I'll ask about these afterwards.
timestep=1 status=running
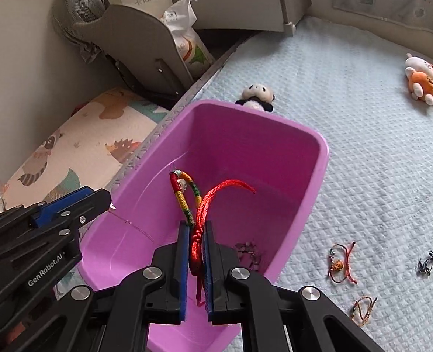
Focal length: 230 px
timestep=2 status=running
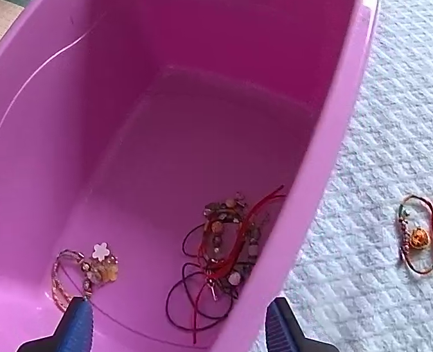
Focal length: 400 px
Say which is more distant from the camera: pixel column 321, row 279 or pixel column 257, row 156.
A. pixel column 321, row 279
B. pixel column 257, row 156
B
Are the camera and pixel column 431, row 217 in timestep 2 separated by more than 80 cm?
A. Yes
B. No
B
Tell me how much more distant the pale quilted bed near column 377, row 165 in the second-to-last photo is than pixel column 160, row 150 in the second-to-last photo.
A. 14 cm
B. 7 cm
B
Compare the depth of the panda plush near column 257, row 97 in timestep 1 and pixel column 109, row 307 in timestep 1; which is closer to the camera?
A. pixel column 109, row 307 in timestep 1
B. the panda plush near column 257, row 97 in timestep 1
A
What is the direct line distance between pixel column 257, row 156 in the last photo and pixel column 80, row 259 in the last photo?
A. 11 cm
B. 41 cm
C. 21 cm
C
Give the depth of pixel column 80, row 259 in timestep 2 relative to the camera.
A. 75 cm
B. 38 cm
B
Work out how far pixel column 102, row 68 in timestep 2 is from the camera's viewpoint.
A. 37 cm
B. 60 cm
A
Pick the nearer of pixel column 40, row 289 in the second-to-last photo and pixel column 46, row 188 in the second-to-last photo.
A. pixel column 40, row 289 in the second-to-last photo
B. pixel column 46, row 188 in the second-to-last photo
A
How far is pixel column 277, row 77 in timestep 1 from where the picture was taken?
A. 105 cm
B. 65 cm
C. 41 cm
B
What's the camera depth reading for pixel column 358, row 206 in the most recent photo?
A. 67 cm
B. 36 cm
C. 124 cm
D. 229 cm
B
